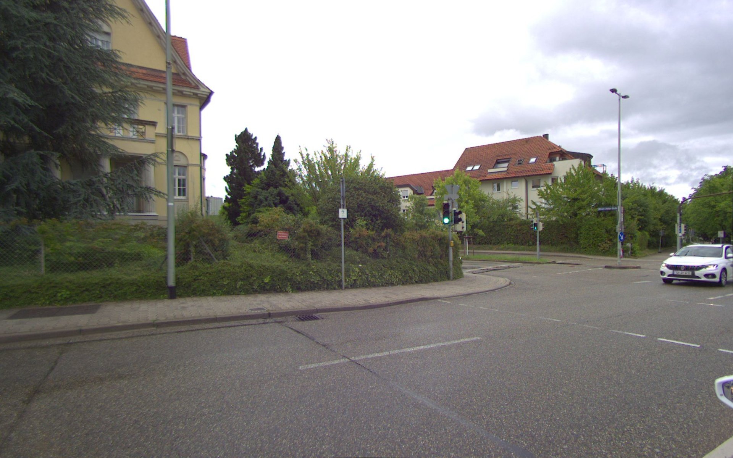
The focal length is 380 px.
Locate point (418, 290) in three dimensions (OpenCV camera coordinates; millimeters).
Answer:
(1414, 1599, 10672)

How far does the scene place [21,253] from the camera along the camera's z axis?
877 cm

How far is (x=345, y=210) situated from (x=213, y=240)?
4878mm

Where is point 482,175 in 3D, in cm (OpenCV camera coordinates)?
(1494, -710, 4968)

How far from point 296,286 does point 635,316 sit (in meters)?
7.63

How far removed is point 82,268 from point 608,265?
24.4 m

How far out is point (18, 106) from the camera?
9.68 m

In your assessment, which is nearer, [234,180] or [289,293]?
[289,293]

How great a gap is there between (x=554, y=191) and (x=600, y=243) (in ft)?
20.2

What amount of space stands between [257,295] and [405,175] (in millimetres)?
57766

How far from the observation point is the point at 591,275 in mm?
16420

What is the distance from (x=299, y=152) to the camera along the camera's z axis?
54.3 ft

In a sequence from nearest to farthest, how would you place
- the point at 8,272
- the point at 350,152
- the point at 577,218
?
the point at 8,272 < the point at 350,152 < the point at 577,218

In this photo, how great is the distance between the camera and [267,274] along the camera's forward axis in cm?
956

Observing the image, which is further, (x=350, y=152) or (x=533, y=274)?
(x=350, y=152)

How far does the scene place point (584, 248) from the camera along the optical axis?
35.3 m

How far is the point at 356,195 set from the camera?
43.0 ft

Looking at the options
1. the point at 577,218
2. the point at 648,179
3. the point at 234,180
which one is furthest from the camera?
the point at 648,179

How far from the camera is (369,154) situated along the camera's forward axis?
17626 mm

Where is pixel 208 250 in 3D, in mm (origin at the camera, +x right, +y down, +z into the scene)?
(-3891, 445, 9080)

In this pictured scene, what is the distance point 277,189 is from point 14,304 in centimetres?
1296

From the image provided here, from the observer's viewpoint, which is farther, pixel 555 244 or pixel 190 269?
pixel 555 244

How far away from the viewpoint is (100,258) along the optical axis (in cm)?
885
